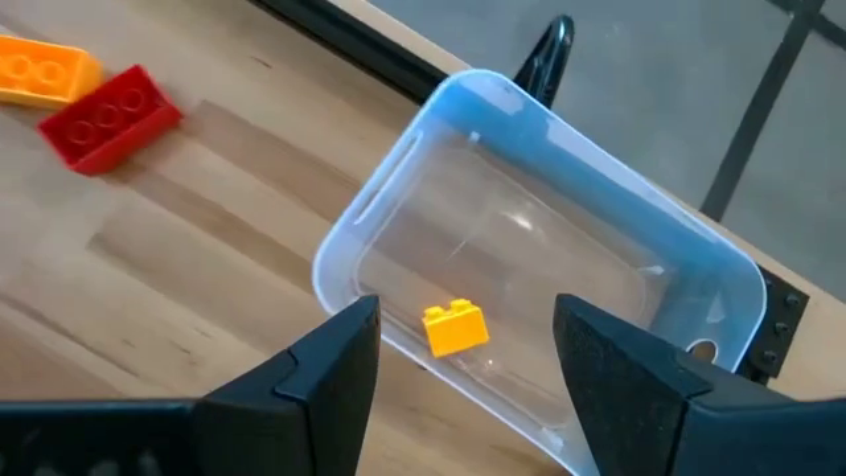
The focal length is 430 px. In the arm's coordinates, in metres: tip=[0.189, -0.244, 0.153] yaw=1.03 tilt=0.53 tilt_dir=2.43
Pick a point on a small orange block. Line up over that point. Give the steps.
Small orange block: at (456, 329)
Where the gripper would land: (425, 310)
Gap right in the picture ~ 0.016 m
Gap up in the picture ~ -0.011 m
Picture right, in the arm's axes = (cos(yaw), sin(yaw)) = (cos(1.03), sin(1.03)) = (0.515, 0.857)
Picture up, in the arm's axes = (-sin(yaw), cos(yaw)) = (-0.857, 0.515)
Move = gap right * picture right + gap up * picture up = 0.016 * (0.515, 0.857) + (-0.011) * (-0.857, 0.515) = (0.018, 0.008) m
Target = tip + move = (0.189, -0.244) + (0.018, 0.008) = (0.207, -0.236) m
Length of the move = sqrt(0.018**2 + 0.008**2) = 0.01970 m
Lined up already (within 0.02 m)? 0.01970 < 0.02, so yes
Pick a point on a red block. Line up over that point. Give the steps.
Red block: at (124, 114)
Where the gripper would land: (425, 310)
Gap right in the picture ~ -0.174 m
Gap up in the picture ~ 0.110 m
Picture right, in the arm's axes = (cos(yaw), sin(yaw)) = (cos(1.03), sin(1.03)) = (0.515, 0.857)
Picture up, in the arm's axes = (-sin(yaw), cos(yaw)) = (-0.857, 0.515)
Move = gap right * picture right + gap up * picture up = -0.174 * (0.515, 0.857) + 0.110 * (-0.857, 0.515) = (-0.184, -0.092) m
Target = tip + move = (0.189, -0.244) + (-0.184, -0.092) = (0.005, -0.336) m
Length of the move = sqrt((-0.184)**2 + (-0.092)**2) = 0.206 m
Lined up already (within 0.02 m)? 0.206 >= 0.02, so no
